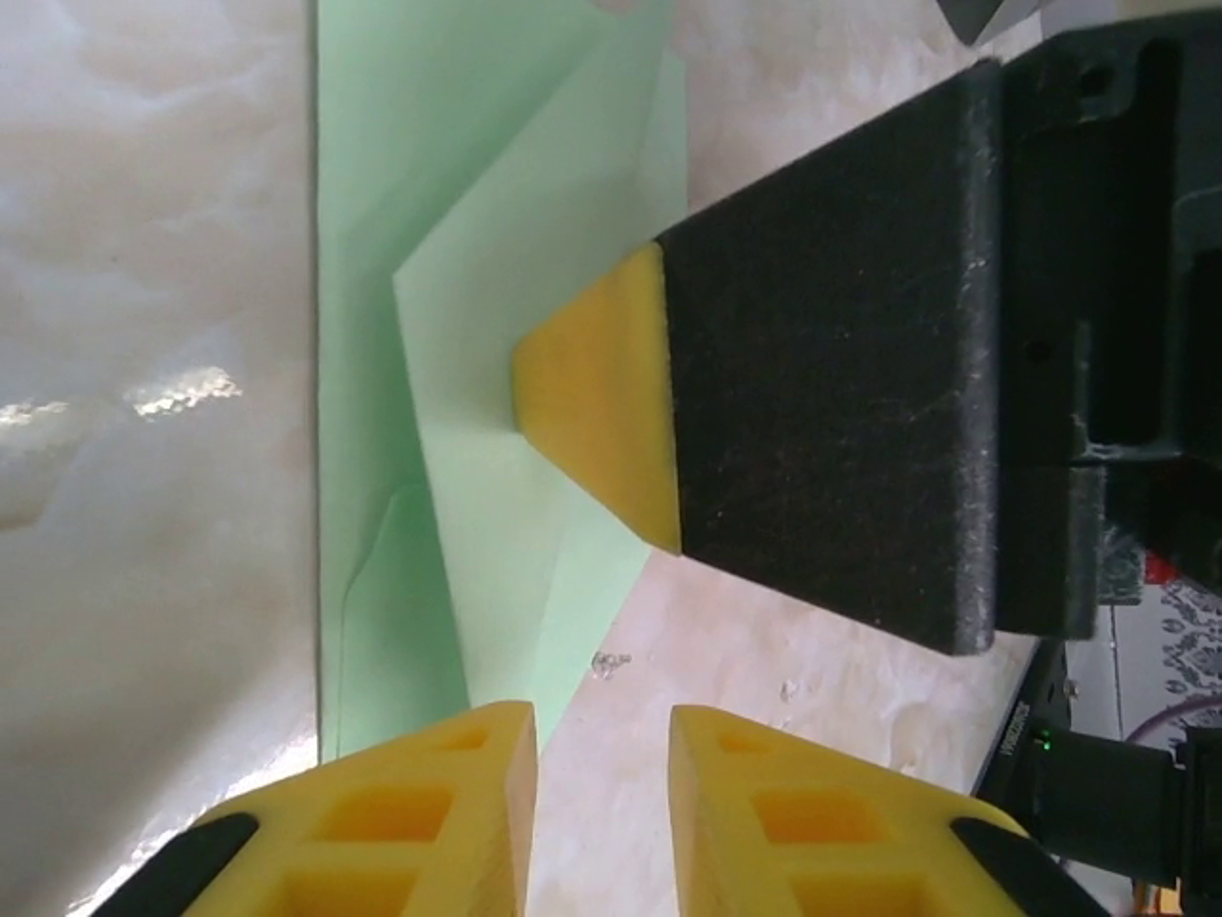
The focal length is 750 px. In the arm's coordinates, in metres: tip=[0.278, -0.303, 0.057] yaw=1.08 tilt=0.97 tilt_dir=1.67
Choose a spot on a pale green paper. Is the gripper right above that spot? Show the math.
Pale green paper: at (430, 85)
Where the gripper would land: (400, 680)
Gap right in the picture ≈ 0.004 m
Gap up in the picture ≈ 0.099 m
Picture right, in the arm's axes = (cos(yaw), sin(yaw)) = (cos(1.08), sin(1.08)) = (0.471, 0.882)
Picture up, in the arm's axes = (-sin(yaw), cos(yaw)) = (-0.882, 0.471)
Move = gap right × picture right + gap up × picture up = 0.004 × (0.471, 0.882) + 0.099 × (-0.882, 0.471) = (-0.085, 0.050) m
New position = tip + move = (0.278, -0.303) + (-0.085, 0.050) = (0.193, -0.253) m
Length of the move = √((-0.085)² + 0.050²) = 0.099 m
Lined up (within 0.02 m)? 0.099 ≥ 0.02, so no
